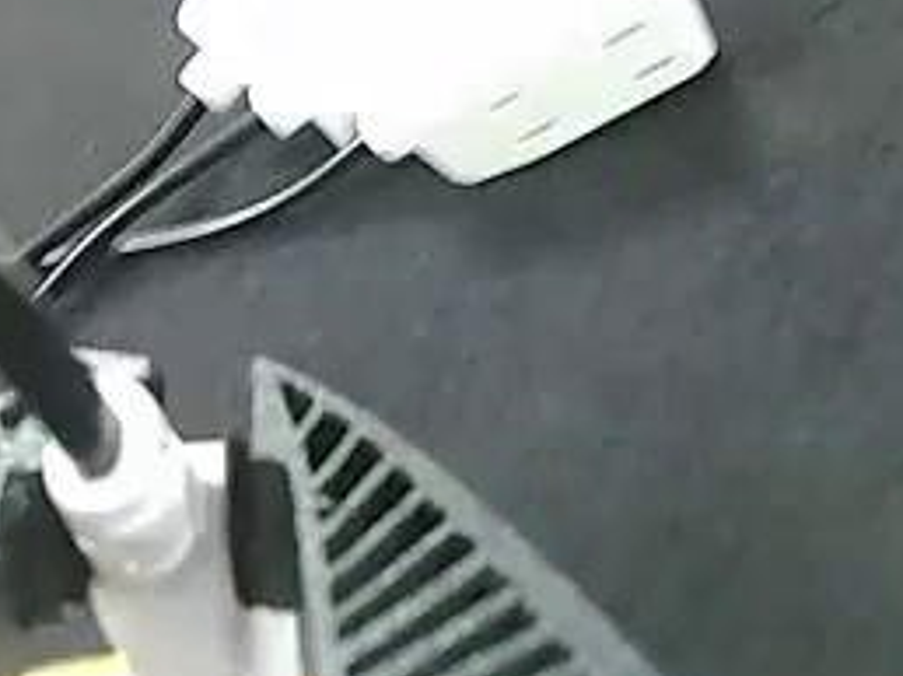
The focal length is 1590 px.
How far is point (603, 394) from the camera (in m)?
0.244
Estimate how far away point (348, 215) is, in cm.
28.3
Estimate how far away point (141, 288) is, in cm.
29.9
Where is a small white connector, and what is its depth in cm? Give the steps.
Location: (215, 663)
Endpoints: (91, 596), (224, 541)
Apparent size = sqrt((224 - 91)**2 + (596 - 541)**2) = 144 px
Real size ~ 1.1 cm
Depth = focal length * real size / apparent size = 1590 * 1.1 / 144 = 12.1 cm
